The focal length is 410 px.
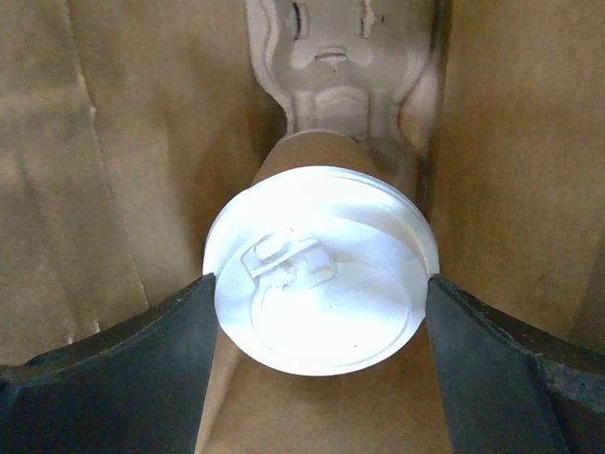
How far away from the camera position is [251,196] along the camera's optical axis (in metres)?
0.131

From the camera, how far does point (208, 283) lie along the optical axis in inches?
5.28

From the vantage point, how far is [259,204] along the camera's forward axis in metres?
0.130

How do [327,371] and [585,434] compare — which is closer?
[585,434]

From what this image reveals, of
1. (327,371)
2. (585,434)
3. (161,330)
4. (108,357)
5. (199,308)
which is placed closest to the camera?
(585,434)

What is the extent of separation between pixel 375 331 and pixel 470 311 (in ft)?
0.158

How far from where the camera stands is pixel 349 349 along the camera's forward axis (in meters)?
0.149

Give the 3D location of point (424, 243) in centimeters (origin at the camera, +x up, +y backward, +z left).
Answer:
(-0.5, -13.2, -4.0)

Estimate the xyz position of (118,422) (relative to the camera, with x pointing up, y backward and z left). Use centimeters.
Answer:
(-3.6, -7.6, 3.4)

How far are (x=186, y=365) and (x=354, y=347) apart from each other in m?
0.063

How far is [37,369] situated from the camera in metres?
0.068

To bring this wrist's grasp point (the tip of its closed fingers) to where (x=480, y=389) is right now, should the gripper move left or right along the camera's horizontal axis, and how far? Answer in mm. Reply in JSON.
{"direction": "right", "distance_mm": 34}

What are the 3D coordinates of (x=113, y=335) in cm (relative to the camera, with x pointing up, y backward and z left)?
(-2.4, -9.1, 4.1)

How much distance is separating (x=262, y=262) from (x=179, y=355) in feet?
0.128

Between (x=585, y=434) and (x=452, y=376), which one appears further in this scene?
(x=452, y=376)

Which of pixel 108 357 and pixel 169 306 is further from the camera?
pixel 169 306

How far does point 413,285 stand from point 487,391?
5.0cm

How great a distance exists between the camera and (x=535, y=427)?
0.067 meters

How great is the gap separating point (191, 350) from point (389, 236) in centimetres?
6.7

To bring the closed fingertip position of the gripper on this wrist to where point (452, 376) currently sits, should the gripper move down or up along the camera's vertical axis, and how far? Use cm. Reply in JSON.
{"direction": "down", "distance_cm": 2.2}

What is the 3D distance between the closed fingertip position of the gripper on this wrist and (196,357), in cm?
5.1

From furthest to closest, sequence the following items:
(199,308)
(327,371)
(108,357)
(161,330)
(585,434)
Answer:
(327,371), (199,308), (161,330), (108,357), (585,434)

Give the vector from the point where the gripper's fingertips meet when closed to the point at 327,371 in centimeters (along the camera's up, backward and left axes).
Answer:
(-3.5, -0.6, -0.2)

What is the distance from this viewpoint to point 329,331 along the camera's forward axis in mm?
145

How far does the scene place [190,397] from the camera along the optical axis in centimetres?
11.4

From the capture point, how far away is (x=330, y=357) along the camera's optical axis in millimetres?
152
